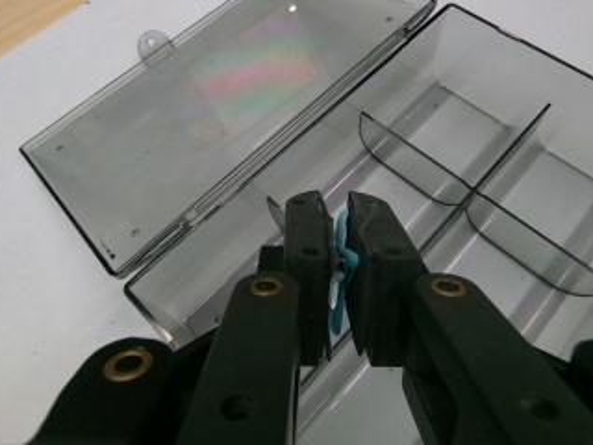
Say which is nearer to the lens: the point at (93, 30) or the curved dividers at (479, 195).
the curved dividers at (479, 195)
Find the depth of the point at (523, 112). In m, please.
0.190 m
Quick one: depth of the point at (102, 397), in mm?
54 mm
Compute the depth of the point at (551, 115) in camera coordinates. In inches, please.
7.1 in
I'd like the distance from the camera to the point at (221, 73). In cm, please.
22.7 cm
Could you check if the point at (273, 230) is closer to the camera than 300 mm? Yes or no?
yes
